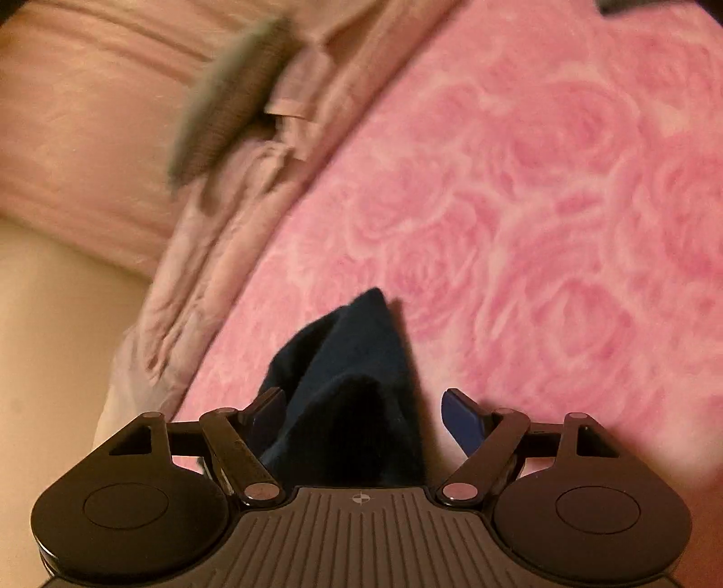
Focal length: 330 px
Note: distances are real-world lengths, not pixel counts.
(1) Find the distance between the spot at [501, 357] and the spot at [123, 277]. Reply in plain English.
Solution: Close to 93.6 inches.
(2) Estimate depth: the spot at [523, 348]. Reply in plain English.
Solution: About 6.7 inches from the camera.
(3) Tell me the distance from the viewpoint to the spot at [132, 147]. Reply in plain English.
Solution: Roughly 53.3 inches.
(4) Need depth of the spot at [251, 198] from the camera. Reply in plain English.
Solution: The spot at [251, 198] sits about 22.4 inches away.
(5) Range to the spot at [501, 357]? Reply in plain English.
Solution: Somewhere near 7.0 inches.
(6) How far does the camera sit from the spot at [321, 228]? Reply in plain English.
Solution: Maybe 18.2 inches.
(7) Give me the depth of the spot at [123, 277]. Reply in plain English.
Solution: About 72.9 inches.
